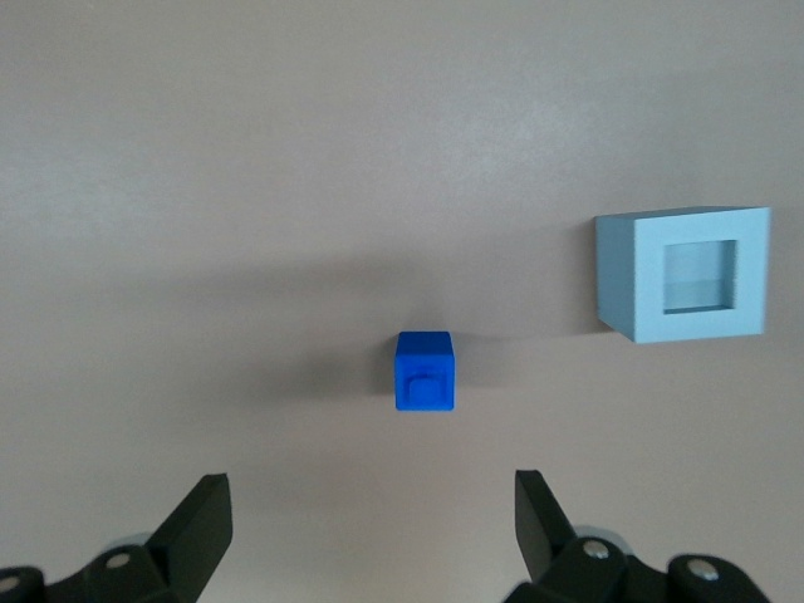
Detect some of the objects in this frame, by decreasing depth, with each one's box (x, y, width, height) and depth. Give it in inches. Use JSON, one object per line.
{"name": "blue cube", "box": [394, 332, 62, 80], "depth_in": 14.5}
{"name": "blue cube", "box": [595, 207, 175, 136], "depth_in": 13.7}

